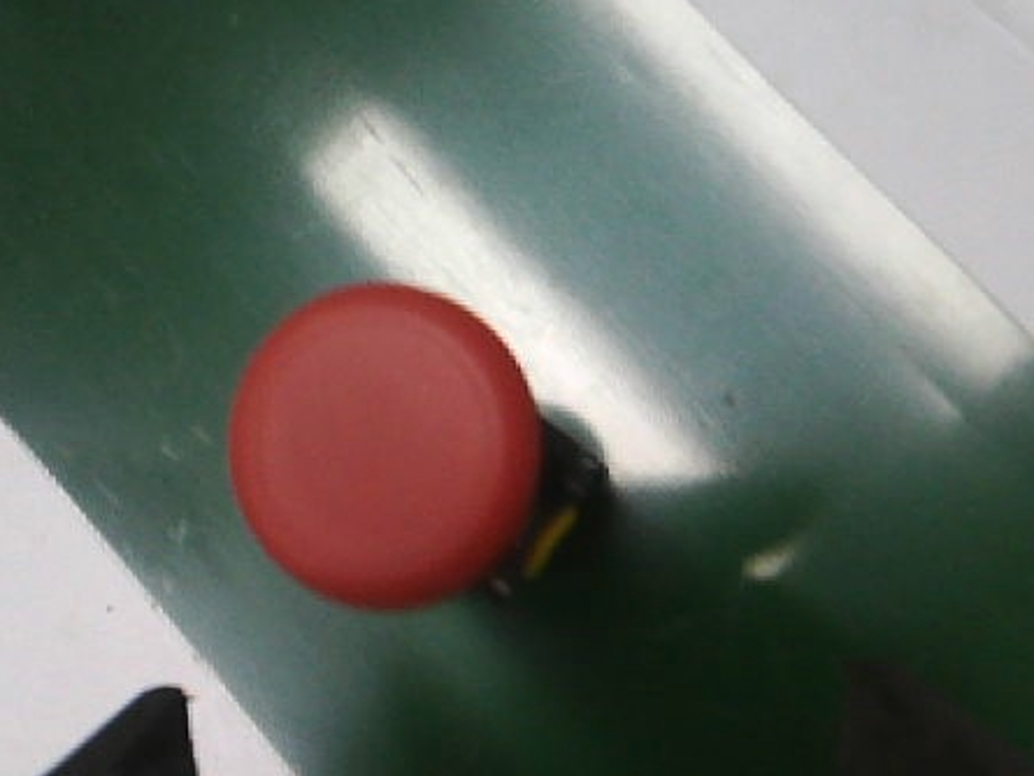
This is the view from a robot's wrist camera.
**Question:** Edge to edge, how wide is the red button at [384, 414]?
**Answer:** About 30 mm

